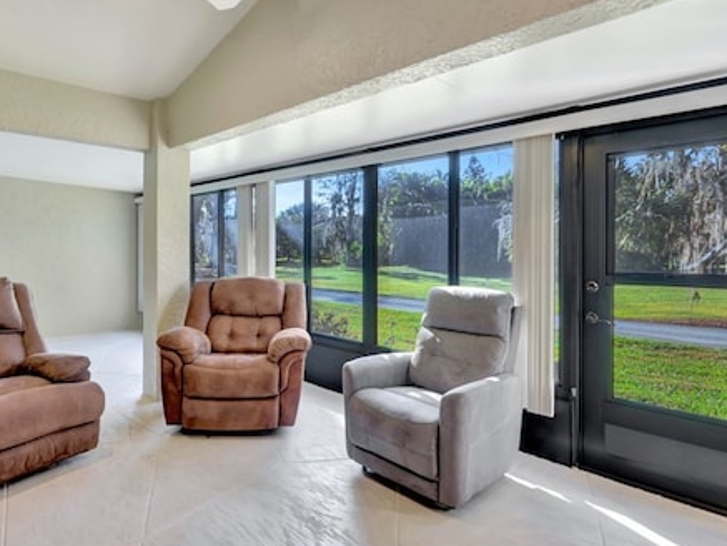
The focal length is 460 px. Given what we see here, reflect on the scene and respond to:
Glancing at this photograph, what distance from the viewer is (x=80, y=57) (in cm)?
291

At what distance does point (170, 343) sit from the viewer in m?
3.05

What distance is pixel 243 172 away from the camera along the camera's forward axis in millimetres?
5157

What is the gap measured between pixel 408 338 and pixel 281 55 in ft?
7.64

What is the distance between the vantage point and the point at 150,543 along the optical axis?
76.0 inches

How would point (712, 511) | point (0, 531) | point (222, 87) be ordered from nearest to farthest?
point (0, 531)
point (712, 511)
point (222, 87)

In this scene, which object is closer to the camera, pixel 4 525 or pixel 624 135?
pixel 4 525

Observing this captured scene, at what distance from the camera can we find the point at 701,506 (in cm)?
250

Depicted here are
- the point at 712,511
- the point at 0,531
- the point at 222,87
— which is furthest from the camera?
the point at 222,87

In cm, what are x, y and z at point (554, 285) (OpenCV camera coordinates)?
(115, 7, 292)

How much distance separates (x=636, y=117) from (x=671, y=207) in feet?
1.71

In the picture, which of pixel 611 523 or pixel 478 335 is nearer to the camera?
pixel 611 523

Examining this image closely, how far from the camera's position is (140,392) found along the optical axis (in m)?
3.96

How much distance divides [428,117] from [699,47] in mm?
1449

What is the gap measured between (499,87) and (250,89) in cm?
148

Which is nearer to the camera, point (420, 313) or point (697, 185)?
point (697, 185)

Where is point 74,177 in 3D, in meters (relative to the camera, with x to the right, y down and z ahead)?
(-3.83, -1.27, 5.83)

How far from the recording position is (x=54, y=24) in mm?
2588

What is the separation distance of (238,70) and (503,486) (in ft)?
9.58

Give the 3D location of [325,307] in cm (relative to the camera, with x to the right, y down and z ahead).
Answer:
(-39, 33, 454)

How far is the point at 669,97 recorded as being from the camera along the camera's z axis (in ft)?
8.07

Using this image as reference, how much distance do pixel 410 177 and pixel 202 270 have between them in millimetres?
3619

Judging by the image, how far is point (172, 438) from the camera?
3014 millimetres
